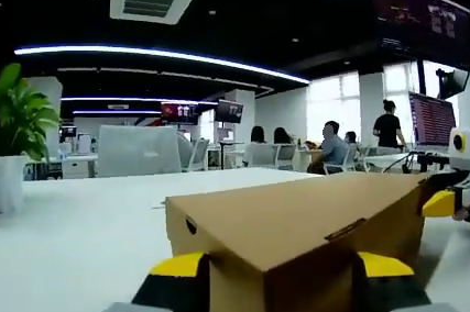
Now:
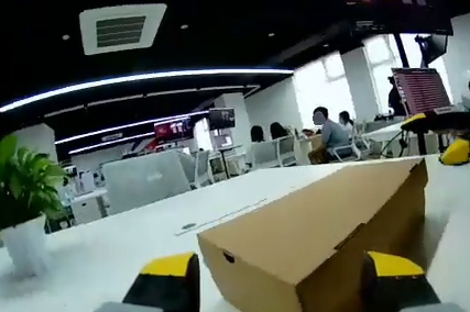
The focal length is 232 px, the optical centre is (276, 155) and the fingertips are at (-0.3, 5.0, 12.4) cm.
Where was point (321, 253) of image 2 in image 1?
[305, 242]
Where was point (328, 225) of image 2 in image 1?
[318, 215]
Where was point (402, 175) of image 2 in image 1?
[409, 185]
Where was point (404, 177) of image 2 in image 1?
[411, 187]
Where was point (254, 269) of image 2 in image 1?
[217, 245]
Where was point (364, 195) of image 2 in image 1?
[366, 196]
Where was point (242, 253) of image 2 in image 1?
[209, 225]
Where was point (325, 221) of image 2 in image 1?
[314, 211]
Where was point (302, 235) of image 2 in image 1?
[283, 219]
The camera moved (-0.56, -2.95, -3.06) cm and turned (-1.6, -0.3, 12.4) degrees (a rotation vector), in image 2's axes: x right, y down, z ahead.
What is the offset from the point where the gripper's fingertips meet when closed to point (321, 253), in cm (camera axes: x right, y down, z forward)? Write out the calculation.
Same point in image 1: (305, 242)
Lens distortion: too large to triangulate
Depth by eye ~ 14.7 cm
Right of the camera ~ 3.1 cm
Down from the camera ~ 6.7 cm
From the fingertips = (right, down, depth) - fingertips = (3.1, 6.7, 14.7) - (-0.3, 5.0, 12.4) = (3.4, 1.7, 2.3) cm
If I closed now, would that point be between the fingertips? no
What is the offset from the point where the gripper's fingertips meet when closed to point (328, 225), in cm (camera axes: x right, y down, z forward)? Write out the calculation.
Same point in image 1: (318, 215)
Lens distortion: too large to triangulate
Depth by eye ~ 18.9 cm
Right of the camera ~ 4.5 cm
Down from the camera ~ 6.0 cm
From the fingertips = (right, down, depth) - fingertips = (4.5, 6.0, 18.9) - (-0.3, 5.0, 12.4) = (4.8, 1.0, 6.5) cm
If I closed now, would that point be between the fingertips? no
